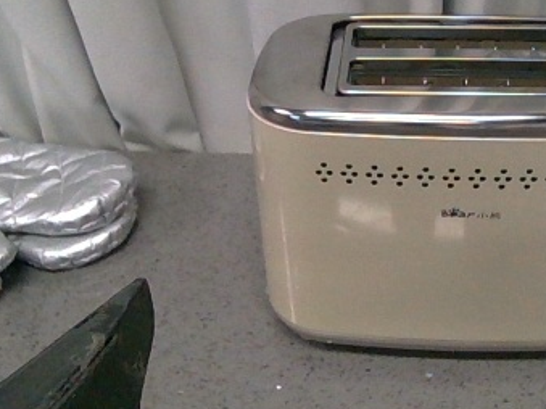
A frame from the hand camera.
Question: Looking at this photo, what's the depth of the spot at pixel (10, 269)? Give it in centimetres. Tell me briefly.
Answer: That's 53 cm.

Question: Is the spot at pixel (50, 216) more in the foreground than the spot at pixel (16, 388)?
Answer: nope

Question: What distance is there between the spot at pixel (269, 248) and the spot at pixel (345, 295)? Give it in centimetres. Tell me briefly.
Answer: They're about 5 cm apart.

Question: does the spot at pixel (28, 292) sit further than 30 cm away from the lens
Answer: yep

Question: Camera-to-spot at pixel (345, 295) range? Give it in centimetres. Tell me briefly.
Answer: Roughly 39 cm.

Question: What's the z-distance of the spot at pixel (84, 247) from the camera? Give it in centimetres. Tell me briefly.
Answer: About 51 cm from the camera.

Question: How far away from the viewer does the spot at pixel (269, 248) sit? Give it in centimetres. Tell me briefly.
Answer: 40 cm.

